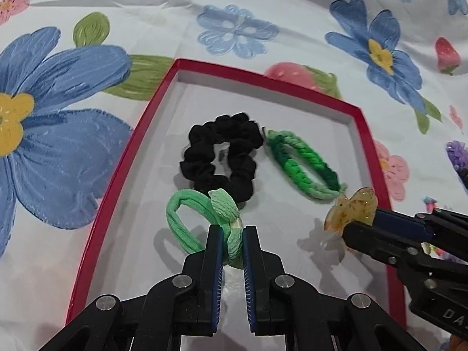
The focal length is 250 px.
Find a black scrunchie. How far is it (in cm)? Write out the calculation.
Pixel: (243, 136)
Edges: (190, 144), (253, 161)
Span in the image = sqrt((253 - 190)^2 + (161 - 144)^2) = 65 px
Actual span ≈ 4.9 cm
Depth = focal length * actual span / span in the image = 250 * 4.9 / 65 = 18.8 cm
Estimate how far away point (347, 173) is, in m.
0.228
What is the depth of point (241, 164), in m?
0.186
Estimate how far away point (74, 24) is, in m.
0.227
